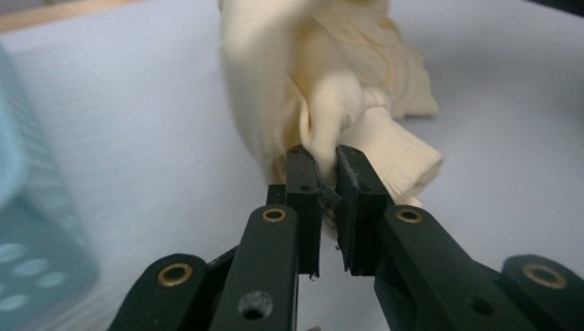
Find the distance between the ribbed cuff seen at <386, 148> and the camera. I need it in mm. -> 139mm
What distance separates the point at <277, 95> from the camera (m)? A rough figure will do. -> 0.11m
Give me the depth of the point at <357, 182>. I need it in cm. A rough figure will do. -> 8cm
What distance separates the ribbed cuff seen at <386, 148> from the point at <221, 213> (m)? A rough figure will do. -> 0.11m
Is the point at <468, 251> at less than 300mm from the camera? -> yes
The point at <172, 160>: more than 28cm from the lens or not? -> no
